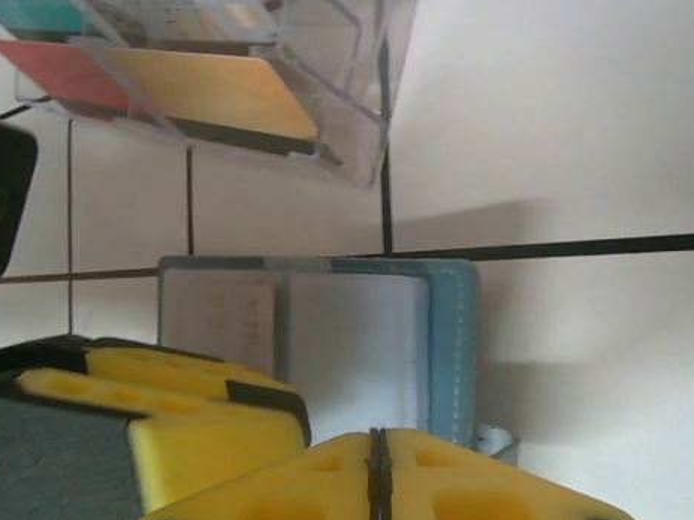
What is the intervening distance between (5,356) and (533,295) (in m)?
0.14

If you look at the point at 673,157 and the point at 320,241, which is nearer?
the point at 673,157

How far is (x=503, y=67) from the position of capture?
0.17 meters

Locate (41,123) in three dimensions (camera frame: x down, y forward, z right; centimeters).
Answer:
(-7.7, 33.3, -17.1)

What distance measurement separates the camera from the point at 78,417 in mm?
116

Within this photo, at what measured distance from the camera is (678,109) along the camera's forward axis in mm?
138

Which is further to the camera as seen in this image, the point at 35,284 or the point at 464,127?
the point at 35,284

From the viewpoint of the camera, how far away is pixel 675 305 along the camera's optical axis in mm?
138

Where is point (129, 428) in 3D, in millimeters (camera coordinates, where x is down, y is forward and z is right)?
(33, 116, -42)

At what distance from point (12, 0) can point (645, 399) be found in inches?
10.22

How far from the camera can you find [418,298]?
0.532ft

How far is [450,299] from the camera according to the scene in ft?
0.51

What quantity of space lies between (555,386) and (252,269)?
0.11m

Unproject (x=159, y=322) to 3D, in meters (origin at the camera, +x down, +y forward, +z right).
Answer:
(0.025, 0.244, -0.076)

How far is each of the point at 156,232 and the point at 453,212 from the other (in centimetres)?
14.7

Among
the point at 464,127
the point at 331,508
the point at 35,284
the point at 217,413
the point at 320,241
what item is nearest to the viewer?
the point at 331,508

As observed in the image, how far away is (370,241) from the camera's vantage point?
0.635 ft

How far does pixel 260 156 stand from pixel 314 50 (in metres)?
0.06

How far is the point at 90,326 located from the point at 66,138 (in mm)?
101

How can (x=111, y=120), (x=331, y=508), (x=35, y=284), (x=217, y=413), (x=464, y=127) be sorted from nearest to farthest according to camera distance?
(x=331, y=508), (x=217, y=413), (x=464, y=127), (x=111, y=120), (x=35, y=284)

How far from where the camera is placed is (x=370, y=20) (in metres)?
0.19

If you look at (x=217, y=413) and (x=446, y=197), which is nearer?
(x=217, y=413)

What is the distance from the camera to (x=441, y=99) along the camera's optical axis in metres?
0.18
